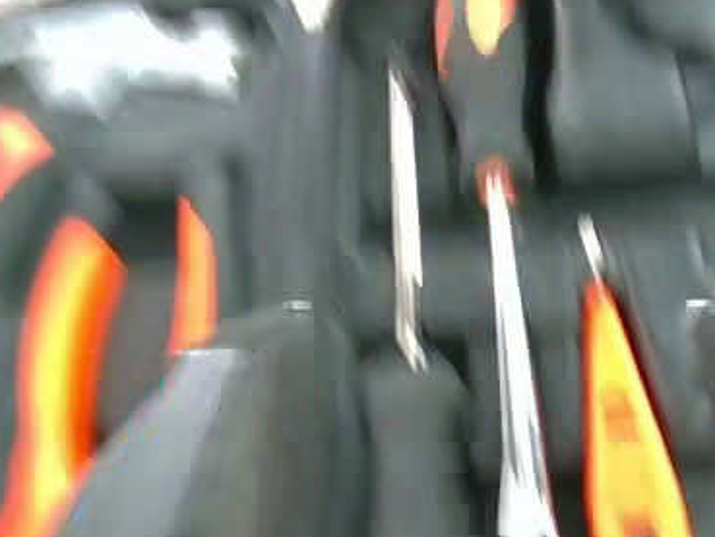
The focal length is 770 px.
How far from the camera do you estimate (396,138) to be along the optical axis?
0.202 meters

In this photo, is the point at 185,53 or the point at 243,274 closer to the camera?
the point at 243,274

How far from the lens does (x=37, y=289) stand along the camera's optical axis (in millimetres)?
197

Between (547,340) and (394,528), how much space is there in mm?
51

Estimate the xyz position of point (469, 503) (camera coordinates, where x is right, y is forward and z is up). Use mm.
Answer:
(22, 148, -46)

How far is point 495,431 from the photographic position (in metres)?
0.156

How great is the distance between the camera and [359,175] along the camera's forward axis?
7.68 inches

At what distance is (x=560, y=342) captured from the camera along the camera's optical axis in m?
0.160

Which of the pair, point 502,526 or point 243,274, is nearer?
point 502,526

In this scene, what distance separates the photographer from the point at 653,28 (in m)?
0.203

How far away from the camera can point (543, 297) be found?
6.50 inches

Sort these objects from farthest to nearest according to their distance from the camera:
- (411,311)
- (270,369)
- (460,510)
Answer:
(411,311) > (460,510) > (270,369)

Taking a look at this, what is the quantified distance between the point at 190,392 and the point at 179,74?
0.172 metres

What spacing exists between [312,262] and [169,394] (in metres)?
0.104

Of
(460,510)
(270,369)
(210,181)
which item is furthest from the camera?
(210,181)

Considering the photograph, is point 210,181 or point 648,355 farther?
point 210,181

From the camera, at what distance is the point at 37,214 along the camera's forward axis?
210 mm

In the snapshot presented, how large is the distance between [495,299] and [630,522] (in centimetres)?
5.5

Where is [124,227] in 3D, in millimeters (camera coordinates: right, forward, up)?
(-60, 208, 10)

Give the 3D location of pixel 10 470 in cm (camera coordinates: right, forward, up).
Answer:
(-7.5, 17.3, -4.4)

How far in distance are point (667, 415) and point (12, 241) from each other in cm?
16.4

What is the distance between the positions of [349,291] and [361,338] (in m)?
0.012

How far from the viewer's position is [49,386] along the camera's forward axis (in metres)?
0.177
